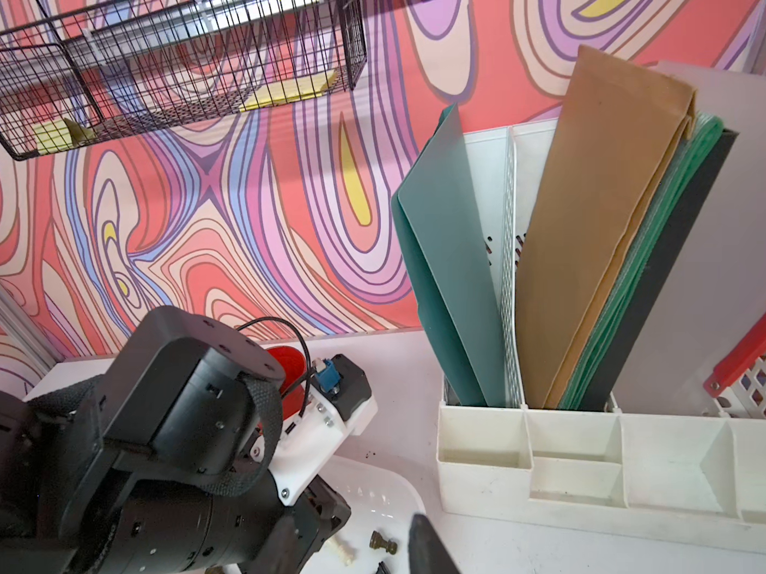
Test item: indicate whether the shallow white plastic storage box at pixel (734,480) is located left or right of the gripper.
right
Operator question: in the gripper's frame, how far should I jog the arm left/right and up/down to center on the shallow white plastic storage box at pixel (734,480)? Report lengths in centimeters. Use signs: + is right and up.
32.3, -16.2
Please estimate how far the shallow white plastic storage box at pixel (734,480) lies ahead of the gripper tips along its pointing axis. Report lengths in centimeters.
16.5
